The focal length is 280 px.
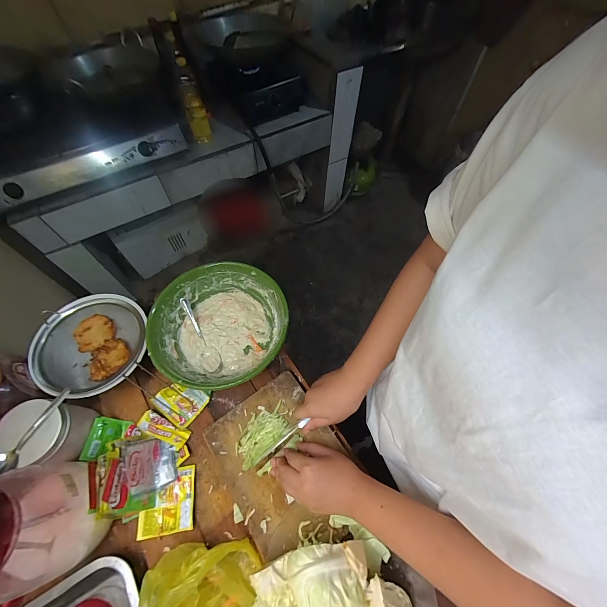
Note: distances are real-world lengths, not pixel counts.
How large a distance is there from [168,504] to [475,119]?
7.030ft

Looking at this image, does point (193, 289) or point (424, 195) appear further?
point (424, 195)

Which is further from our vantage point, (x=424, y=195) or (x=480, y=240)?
(x=424, y=195)

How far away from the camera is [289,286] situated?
1461mm

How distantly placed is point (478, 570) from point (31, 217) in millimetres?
1317

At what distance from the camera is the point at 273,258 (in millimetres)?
1643

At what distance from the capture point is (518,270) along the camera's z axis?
18.7 cm

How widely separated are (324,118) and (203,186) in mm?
630

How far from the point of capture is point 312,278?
4.965 feet

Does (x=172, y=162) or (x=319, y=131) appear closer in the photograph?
(x=172, y=162)

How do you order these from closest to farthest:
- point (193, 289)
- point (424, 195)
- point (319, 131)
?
point (193, 289), point (319, 131), point (424, 195)

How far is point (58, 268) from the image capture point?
108.2cm

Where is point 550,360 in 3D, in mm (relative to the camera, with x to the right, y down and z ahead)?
(148, 34, 170)

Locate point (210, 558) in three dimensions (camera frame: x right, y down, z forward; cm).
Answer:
(-11.9, 32.7, 36.3)

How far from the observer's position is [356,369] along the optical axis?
42.2 cm

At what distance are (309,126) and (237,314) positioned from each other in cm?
106.5

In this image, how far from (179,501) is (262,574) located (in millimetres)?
168

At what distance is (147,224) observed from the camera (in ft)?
4.178

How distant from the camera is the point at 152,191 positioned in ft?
3.432

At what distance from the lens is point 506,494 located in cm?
19.2

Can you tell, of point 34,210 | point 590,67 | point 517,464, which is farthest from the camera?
point 34,210

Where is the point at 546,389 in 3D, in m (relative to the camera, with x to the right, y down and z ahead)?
(0.145, 0.052, 0.169)

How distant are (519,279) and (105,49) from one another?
1.284 m
